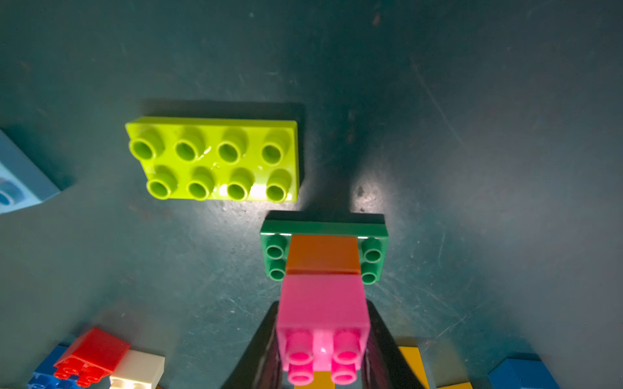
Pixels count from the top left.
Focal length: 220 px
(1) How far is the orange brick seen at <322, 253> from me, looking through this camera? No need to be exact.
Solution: About 10 cm
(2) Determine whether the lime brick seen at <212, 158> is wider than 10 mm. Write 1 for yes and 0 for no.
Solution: 1
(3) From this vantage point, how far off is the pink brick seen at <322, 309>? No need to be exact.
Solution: About 8 cm
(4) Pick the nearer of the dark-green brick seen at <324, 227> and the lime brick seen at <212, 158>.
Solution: The lime brick
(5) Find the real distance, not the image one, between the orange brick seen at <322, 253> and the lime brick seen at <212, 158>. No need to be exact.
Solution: About 6 cm
